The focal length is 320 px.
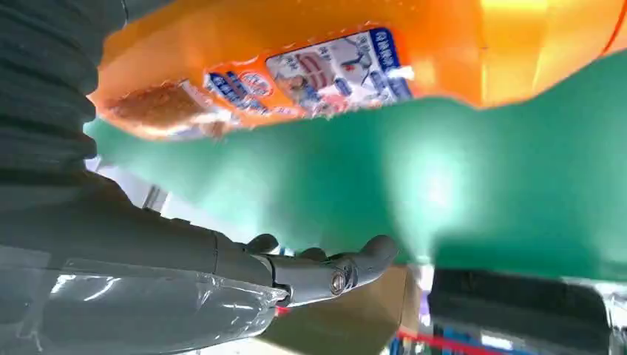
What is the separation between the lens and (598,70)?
171 mm

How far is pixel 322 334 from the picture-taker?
560 mm

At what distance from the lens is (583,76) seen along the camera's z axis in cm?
17.7

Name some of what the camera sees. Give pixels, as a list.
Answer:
- label (333,69)

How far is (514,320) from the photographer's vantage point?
1.744ft
